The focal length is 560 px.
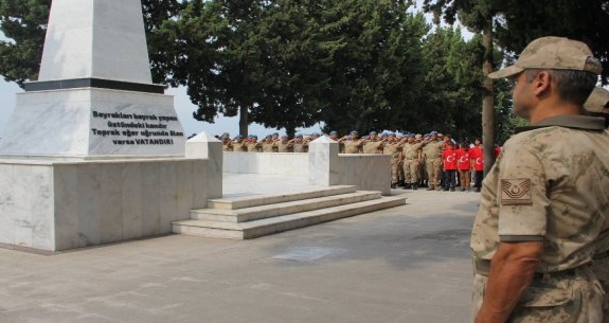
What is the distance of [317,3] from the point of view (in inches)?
1340

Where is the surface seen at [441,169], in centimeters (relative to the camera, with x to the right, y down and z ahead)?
(429, 27, 1778)

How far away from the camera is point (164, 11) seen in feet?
96.0

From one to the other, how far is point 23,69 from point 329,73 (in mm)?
16387

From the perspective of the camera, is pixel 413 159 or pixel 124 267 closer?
pixel 124 267

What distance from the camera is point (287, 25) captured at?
31.9m

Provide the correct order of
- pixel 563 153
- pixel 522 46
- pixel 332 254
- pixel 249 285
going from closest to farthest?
pixel 563 153 < pixel 249 285 < pixel 332 254 < pixel 522 46

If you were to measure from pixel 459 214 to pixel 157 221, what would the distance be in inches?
232

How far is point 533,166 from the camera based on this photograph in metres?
1.89

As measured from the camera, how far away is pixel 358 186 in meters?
13.6

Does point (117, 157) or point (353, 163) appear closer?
point (117, 157)

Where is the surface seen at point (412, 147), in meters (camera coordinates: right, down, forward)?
(3.46, -0.44, 18.10)

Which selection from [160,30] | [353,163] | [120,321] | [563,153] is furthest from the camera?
[160,30]

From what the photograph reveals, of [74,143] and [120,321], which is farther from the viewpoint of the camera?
[74,143]

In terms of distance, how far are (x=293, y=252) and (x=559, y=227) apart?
5.40 m

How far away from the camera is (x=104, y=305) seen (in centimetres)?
484

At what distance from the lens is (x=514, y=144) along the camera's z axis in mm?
1948

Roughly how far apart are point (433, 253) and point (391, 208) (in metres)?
5.36

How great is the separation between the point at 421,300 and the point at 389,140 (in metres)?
14.7

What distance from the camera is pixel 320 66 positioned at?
32.3 m

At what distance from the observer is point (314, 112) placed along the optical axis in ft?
108

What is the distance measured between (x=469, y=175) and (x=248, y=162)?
24.7 ft

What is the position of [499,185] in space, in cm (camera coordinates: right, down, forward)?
(68, 8, 197)
